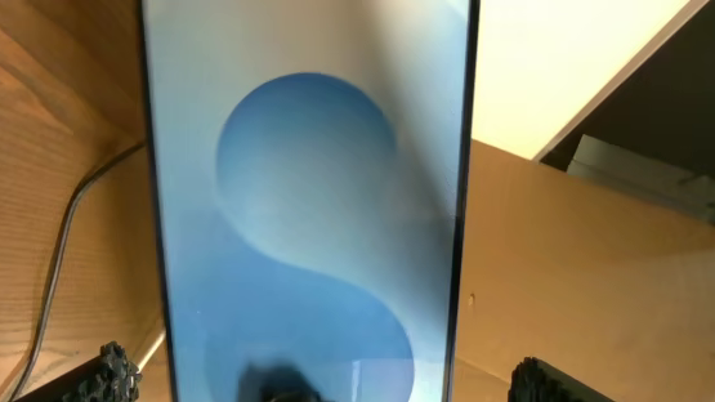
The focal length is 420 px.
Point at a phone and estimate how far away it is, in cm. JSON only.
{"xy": [311, 90], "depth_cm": 9.1}
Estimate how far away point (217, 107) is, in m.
0.091
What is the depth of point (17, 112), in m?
0.234
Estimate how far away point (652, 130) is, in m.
0.678
